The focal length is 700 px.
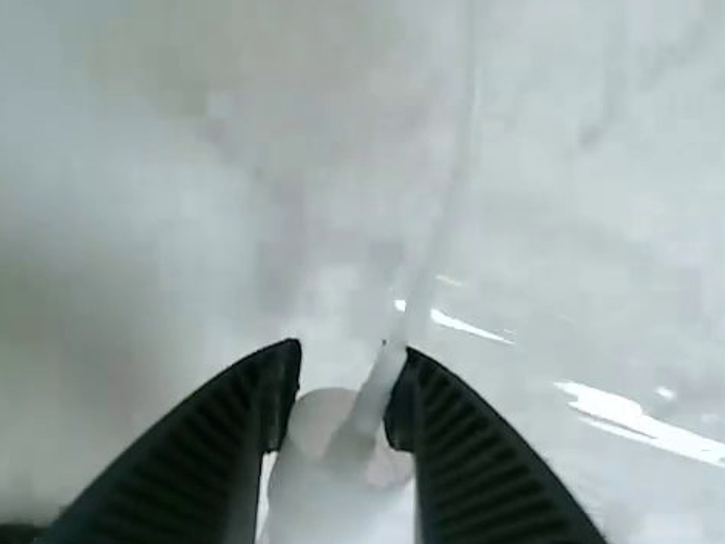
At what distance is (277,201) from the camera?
6.20 inches

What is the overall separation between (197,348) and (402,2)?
9.0cm

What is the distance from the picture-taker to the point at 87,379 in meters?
0.164

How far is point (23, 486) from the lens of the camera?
16.8 centimetres

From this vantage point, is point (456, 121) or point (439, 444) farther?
point (456, 121)

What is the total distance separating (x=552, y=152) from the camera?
15.8cm

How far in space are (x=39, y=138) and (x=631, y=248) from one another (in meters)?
0.135

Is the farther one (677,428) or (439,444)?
(677,428)

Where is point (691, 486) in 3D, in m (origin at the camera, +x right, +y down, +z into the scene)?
(0.086, 0.056, 0.179)

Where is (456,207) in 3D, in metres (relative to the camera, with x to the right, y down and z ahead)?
(0.022, -0.015, 0.160)

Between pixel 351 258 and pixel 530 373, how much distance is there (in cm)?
5.3

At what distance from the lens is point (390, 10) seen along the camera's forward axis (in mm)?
149

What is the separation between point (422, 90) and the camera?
15.3 centimetres

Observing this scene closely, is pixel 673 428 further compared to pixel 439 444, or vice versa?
pixel 673 428

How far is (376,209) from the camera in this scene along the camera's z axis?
0.522 feet

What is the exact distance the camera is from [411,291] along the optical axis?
0.164 meters

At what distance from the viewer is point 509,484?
97 millimetres

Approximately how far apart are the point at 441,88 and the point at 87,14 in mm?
75

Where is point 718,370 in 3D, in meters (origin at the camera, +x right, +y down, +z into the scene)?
(0.088, 0.024, 0.172)

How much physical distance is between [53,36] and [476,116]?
0.091 meters
